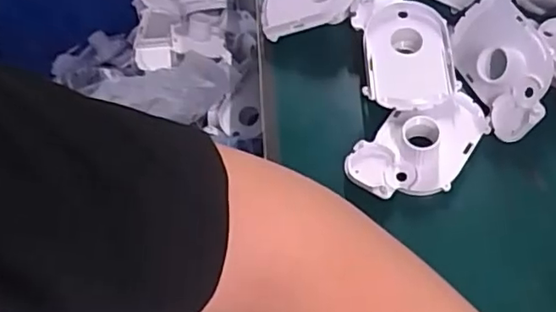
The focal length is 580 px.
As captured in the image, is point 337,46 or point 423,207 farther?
point 337,46

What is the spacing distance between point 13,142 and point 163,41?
54.2 cm

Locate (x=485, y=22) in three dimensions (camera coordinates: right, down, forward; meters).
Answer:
(0.154, -0.101, 0.411)

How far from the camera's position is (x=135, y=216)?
0.24m

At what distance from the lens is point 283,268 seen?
28.1cm

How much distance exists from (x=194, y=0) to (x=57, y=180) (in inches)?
21.89

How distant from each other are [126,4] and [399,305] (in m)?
0.71

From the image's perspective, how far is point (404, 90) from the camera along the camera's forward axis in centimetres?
41.0

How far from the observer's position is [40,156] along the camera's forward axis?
0.741 feet

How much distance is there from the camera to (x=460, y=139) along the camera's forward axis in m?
0.40

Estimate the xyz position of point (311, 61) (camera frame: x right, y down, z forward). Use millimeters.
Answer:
(28, -76, 471)

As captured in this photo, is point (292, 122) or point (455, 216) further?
point (292, 122)

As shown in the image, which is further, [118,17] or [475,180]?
[118,17]

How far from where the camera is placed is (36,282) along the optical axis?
243 mm

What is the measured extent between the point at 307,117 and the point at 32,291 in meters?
0.23

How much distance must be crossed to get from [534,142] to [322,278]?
212 millimetres

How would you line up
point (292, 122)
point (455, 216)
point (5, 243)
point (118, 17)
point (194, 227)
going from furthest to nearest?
1. point (118, 17)
2. point (292, 122)
3. point (455, 216)
4. point (194, 227)
5. point (5, 243)

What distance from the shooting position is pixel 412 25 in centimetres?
43.3

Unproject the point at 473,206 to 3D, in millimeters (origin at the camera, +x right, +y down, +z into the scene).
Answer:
(133, 35, 381)

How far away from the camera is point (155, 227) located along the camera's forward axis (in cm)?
24.7

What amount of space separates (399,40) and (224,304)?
244 millimetres

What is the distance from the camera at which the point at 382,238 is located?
0.29 m

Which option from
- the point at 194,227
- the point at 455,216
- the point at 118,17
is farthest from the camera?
the point at 118,17
